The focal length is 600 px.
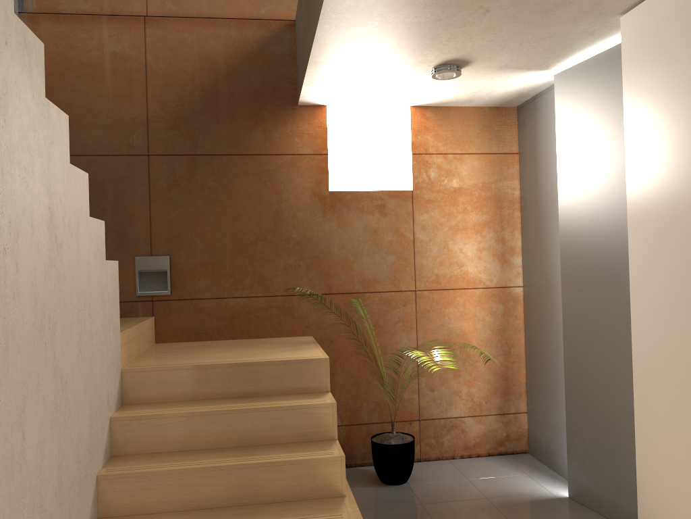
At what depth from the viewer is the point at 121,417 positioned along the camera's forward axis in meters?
2.76

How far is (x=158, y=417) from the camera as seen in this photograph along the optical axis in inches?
109

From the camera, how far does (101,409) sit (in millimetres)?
2608

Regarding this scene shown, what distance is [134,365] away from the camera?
3074 millimetres

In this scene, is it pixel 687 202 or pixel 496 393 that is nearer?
pixel 687 202

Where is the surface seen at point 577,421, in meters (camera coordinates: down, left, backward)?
(0.93, -1.33, -3.44)

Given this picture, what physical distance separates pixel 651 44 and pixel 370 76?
1.54m

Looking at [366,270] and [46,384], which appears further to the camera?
[366,270]

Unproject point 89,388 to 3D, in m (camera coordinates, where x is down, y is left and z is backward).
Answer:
(0.53, 1.04, -2.43)

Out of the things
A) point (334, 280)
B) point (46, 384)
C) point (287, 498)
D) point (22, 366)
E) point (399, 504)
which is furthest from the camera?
point (334, 280)

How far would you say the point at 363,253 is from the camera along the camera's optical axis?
4.20m

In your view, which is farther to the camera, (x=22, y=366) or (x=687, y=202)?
(x=687, y=202)

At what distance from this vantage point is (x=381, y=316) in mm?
4211

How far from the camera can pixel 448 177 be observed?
4.30 metres

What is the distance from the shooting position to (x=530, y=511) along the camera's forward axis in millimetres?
3357

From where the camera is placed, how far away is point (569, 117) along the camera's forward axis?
11.3ft

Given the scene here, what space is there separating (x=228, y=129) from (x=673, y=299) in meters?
2.88

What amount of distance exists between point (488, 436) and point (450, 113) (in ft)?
7.67

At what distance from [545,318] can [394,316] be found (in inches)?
40.2

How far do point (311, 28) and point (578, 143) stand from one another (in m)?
1.61

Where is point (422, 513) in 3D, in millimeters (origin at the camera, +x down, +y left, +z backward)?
(1430, -435, -3367)

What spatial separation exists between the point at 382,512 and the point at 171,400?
1362mm

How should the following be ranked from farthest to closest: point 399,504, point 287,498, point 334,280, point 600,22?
point 334,280 → point 399,504 → point 600,22 → point 287,498
